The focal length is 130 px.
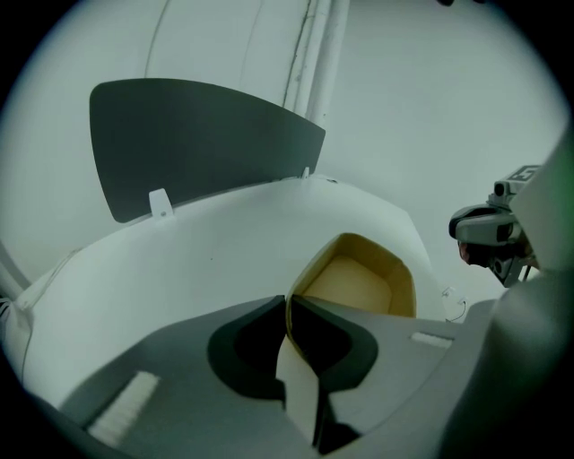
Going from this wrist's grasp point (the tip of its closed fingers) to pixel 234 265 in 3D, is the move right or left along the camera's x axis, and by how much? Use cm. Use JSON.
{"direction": "left", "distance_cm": 8.2}

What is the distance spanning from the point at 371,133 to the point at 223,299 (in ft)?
3.080

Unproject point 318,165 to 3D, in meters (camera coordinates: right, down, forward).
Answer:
(0.212, -0.430, 0.851)

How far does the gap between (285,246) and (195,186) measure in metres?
0.235

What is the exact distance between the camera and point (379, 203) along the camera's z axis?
2.019ft

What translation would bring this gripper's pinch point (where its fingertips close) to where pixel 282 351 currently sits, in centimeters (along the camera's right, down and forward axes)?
(-1.3, 8.2, 0.8)

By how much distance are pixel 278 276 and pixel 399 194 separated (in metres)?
0.844

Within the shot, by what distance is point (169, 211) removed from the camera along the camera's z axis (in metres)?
0.220

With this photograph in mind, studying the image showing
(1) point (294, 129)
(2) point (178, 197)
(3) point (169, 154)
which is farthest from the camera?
(1) point (294, 129)

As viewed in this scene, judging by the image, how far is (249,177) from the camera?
38.3cm

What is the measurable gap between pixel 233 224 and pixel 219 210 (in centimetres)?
6.2

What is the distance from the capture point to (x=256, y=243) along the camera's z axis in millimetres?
222

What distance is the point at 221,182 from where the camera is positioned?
310mm

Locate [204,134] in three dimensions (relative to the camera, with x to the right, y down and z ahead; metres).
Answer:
(-0.164, -0.186, 0.210)

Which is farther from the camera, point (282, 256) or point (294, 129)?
point (294, 129)

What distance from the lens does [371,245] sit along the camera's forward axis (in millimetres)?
175

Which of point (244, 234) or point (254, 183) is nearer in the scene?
point (244, 234)

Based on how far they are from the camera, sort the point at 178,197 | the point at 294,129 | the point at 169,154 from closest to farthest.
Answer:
the point at 169,154 < the point at 178,197 < the point at 294,129

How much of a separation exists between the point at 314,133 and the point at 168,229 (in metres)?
0.610

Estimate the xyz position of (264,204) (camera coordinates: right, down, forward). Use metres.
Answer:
(-0.058, -0.060, 0.332)

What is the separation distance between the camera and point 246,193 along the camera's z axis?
1.200ft

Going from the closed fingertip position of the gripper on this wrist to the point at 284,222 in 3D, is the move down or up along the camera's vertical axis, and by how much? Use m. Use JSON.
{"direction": "up", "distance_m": 0.067}

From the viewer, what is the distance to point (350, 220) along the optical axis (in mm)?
368

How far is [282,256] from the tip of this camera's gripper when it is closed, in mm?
103

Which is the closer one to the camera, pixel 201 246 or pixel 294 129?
pixel 201 246

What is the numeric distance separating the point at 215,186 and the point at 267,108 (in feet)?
0.804

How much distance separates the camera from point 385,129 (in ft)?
1.767
